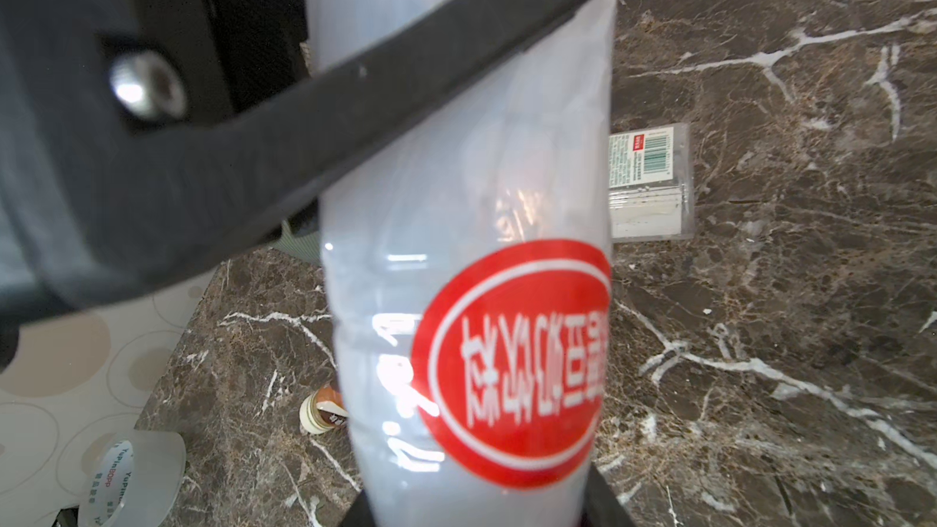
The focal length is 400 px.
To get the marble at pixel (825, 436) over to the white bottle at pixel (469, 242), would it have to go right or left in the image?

left

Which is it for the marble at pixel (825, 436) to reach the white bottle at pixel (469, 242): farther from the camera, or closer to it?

closer

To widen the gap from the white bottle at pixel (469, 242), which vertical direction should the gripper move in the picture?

down

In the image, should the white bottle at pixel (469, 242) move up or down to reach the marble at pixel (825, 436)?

down

